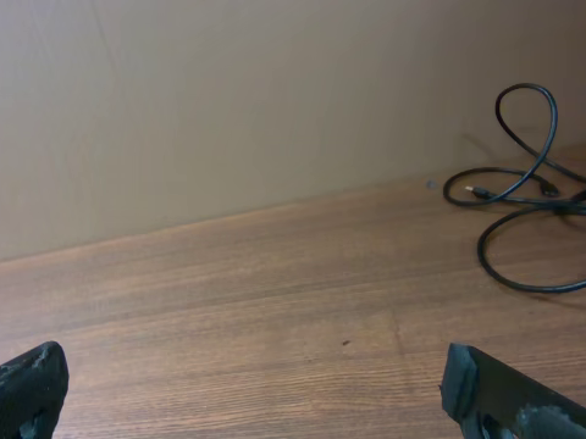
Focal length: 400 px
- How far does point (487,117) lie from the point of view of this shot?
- Around 59.3 centimeters.
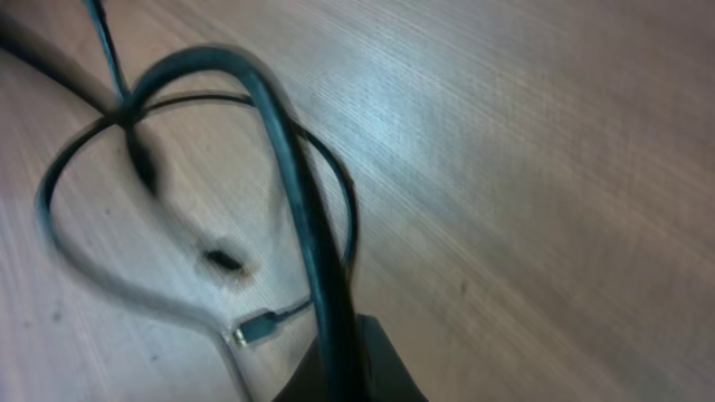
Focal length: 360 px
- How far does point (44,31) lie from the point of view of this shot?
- Around 46.6 centimeters.
